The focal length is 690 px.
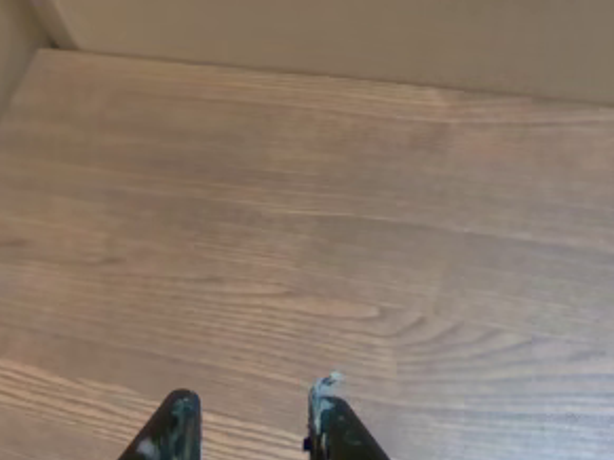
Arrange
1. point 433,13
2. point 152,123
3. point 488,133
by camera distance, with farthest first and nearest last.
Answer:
point 152,123 > point 488,133 > point 433,13

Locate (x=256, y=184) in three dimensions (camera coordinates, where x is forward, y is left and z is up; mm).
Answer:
(703, 53, 47)

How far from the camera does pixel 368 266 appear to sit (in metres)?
0.647

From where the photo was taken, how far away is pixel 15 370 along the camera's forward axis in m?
0.636

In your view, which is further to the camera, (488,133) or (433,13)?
(488,133)

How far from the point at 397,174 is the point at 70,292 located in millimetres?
344

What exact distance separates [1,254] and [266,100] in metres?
0.326

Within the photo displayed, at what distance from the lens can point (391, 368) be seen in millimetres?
602

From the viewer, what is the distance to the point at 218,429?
0.592m

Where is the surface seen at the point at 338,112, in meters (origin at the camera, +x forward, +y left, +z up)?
(0.733, -0.032, 0.126)

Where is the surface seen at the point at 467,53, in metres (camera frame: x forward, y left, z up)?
(0.683, -0.158, 0.176)

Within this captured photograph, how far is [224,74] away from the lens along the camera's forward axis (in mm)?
776

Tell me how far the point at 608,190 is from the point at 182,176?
41.8cm

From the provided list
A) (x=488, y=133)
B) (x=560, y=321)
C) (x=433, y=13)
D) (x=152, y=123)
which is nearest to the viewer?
(x=560, y=321)

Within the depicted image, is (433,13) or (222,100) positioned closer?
(433,13)

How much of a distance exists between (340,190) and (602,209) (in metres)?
0.242

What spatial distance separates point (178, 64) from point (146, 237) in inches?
9.01

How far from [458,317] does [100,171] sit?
0.401 metres

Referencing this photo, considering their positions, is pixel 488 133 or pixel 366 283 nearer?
pixel 366 283

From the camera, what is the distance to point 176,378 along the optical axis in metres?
0.616

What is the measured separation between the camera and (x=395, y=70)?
2.390ft

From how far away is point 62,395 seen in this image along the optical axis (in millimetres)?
620

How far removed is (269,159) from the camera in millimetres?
715
